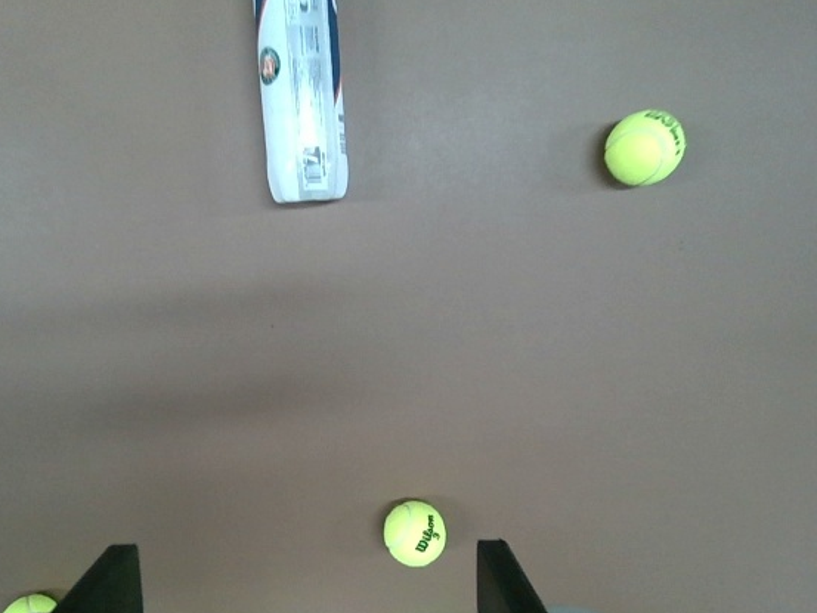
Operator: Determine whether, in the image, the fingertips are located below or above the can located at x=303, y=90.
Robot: below
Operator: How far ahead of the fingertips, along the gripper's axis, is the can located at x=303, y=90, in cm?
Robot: 35 cm
